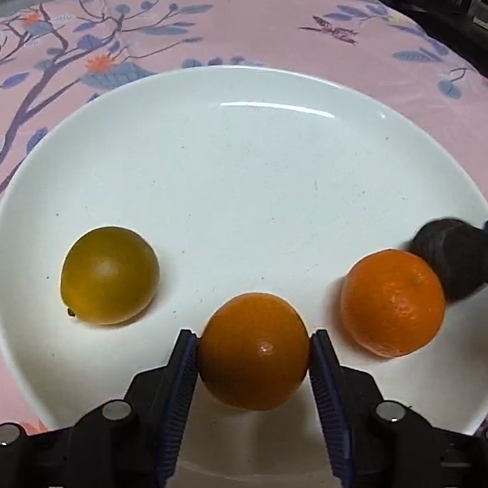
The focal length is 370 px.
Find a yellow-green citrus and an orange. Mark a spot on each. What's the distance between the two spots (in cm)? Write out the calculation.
Yellow-green citrus: at (109, 275), depth ≈ 13.0 cm
Orange: at (255, 351), depth ≈ 10.4 cm
Gap across the image ≈ 5.6 cm
Depth gap = 13.0 - 10.4 = 2.6 cm
Distance = √(gap across the image² + depth gap²) = √(5.6² + 2.6²) = 6.2 cm
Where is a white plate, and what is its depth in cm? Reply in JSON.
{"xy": [258, 166], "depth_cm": 21.7}
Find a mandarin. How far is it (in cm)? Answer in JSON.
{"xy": [392, 303], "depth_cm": 13.3}
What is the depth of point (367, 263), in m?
0.142
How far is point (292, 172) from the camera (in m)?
0.217
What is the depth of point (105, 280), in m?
0.129
